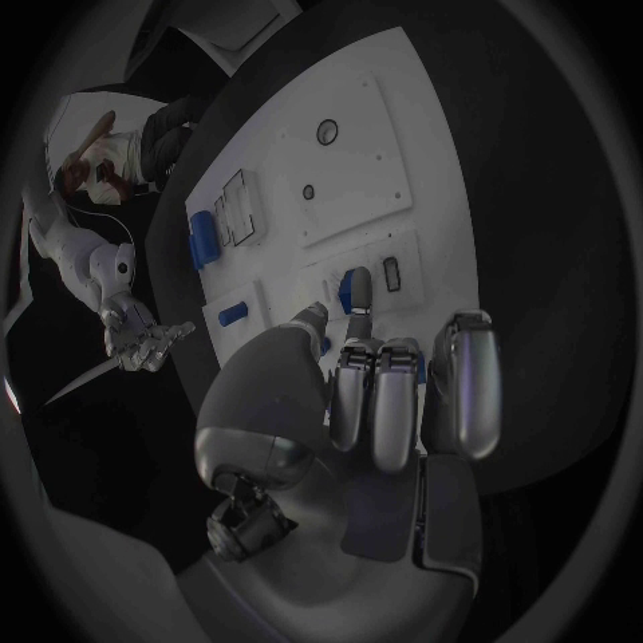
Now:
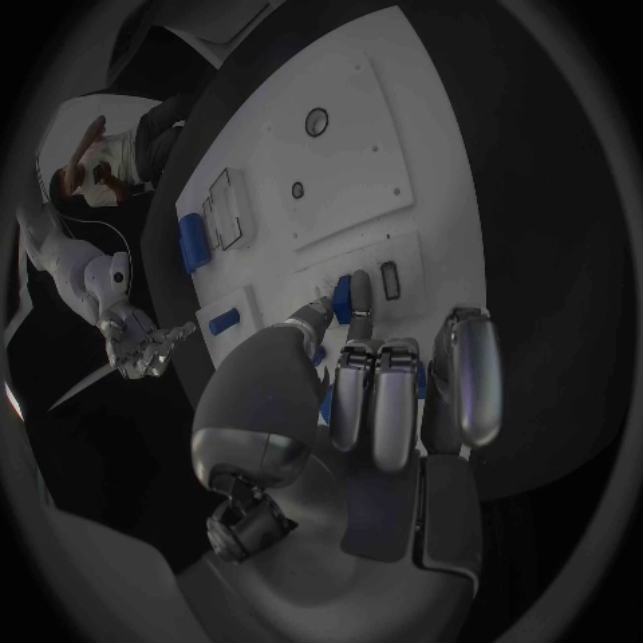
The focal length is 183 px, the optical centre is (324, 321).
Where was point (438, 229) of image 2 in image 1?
[434, 229]
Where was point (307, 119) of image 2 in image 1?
[318, 129]
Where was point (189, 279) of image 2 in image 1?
[196, 275]
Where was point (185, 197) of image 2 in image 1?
[196, 195]
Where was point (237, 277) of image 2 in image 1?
[246, 273]
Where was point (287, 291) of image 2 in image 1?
[295, 285]
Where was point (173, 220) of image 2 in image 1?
[182, 217]
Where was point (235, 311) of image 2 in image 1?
[243, 304]
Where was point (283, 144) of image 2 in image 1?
[295, 149]
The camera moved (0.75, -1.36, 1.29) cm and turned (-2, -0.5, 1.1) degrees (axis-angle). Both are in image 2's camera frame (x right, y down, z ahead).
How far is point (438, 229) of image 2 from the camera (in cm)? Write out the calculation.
Match in image 1: (434, 229)
Lens distortion: too large to triangulate
Depth by eye ≈ 11.4 cm
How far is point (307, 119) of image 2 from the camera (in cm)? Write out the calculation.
Match in image 1: (318, 129)
Lens distortion: too large to triangulate
Depth by eye ≈ 11.8 cm
